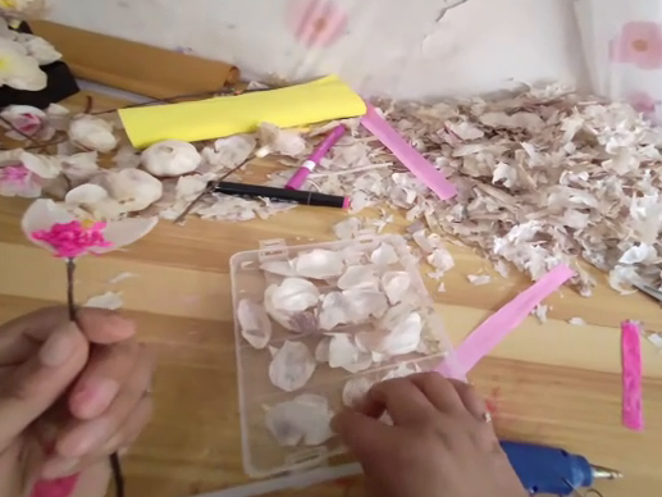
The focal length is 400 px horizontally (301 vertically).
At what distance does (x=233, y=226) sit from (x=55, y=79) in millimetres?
294

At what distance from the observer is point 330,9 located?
383 millimetres

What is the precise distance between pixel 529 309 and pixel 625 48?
381 millimetres

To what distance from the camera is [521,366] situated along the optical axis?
33.6cm

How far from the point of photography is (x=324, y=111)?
0.459 meters

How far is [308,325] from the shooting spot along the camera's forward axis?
1.092ft

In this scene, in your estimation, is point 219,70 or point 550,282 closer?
point 550,282

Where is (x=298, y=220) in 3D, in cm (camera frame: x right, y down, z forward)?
(-3.0, -3.7, 39.7)

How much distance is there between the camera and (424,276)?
0.374 meters

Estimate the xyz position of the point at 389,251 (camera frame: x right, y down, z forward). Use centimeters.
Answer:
(5.5, 0.3, 38.0)

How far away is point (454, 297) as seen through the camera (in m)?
0.365

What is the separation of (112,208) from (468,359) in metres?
0.326

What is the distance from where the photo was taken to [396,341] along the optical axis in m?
0.328

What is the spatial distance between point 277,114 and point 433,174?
7.97 inches

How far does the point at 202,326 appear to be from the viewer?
0.341 meters

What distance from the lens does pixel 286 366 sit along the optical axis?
0.317 metres

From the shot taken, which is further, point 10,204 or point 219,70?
point 219,70

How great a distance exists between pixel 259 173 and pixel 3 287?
0.221m

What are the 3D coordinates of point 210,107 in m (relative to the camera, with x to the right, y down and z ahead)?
(-0.133, -0.206, 0.434)

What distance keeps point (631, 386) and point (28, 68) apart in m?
0.585
